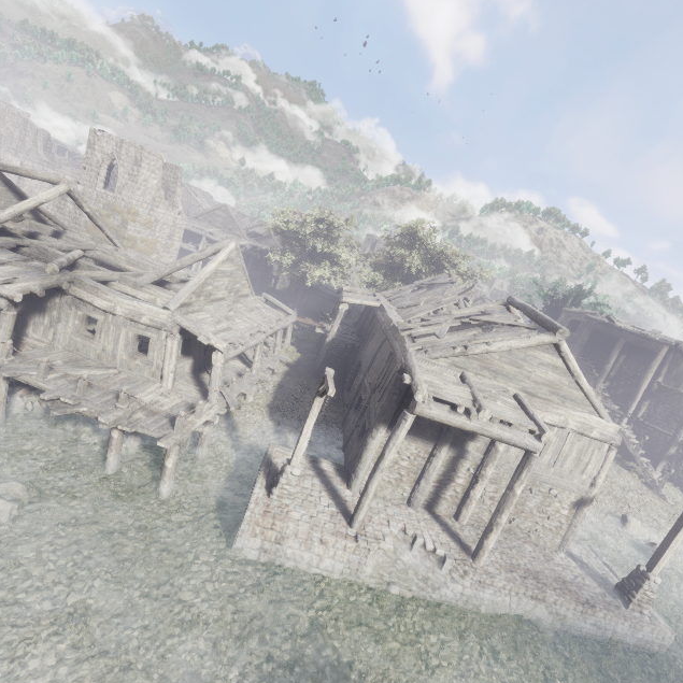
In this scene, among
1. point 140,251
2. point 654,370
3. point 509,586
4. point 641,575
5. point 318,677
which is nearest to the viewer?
point 318,677

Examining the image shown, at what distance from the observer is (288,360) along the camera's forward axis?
75.6 ft

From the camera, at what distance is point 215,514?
12.0 metres

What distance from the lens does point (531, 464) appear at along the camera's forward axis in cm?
1135

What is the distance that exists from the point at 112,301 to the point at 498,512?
16.4 meters

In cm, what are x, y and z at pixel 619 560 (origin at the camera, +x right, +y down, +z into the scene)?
(1314, 1039, 1626)

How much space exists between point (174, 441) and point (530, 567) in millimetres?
13843

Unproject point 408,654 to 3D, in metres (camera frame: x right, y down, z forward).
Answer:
(1.87, 8.80, 9.65)

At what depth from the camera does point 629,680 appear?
11004mm

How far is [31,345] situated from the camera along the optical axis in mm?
14412

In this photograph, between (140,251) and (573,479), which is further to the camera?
(140,251)

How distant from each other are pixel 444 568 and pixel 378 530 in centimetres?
260

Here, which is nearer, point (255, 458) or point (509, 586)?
point (509, 586)

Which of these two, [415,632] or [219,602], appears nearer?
[219,602]

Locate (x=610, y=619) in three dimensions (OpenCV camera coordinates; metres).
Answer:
(9.47, 9.77, 12.08)

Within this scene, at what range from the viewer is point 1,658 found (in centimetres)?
707

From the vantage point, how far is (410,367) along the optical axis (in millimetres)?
11854

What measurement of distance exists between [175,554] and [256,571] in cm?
246

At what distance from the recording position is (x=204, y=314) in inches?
604

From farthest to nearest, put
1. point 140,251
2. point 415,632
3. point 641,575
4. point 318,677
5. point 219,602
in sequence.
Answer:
point 140,251 → point 641,575 → point 415,632 → point 219,602 → point 318,677

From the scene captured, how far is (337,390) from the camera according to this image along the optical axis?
2245cm

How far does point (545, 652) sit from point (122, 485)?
1505 centimetres

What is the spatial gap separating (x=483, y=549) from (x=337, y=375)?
13.4m
